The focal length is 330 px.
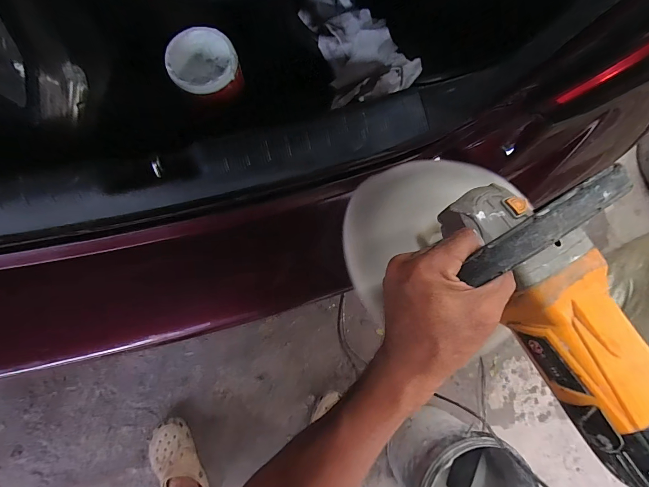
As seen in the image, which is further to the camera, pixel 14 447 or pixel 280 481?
pixel 14 447

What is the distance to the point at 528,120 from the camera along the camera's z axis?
15.09 inches

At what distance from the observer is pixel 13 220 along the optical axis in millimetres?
350

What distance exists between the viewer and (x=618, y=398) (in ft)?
0.83

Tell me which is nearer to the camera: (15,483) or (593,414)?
(593,414)

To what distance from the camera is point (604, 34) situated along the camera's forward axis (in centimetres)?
28.8

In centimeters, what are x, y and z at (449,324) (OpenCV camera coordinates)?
(8.4, 5.5, 22.4)

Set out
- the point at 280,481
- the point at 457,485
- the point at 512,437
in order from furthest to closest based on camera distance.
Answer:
the point at 512,437 → the point at 457,485 → the point at 280,481

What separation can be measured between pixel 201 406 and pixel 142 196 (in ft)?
2.70

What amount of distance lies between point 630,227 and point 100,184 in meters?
1.55

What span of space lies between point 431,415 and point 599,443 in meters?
0.81

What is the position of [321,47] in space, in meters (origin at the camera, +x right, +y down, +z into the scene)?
(-0.004, -0.305, 0.517)

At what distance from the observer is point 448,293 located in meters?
0.23

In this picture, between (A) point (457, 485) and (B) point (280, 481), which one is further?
(A) point (457, 485)

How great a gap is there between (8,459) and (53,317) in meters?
0.74

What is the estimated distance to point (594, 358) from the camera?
0.851 feet

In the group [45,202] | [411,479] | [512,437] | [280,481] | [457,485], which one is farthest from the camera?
[512,437]

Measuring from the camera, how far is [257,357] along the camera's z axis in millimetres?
1040

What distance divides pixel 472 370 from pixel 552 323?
99.0 centimetres

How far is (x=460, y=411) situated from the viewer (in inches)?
43.66

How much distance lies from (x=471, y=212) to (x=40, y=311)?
595 millimetres

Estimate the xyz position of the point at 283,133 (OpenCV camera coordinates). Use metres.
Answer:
(-0.048, -0.130, 0.394)

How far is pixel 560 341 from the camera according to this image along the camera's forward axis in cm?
27.0
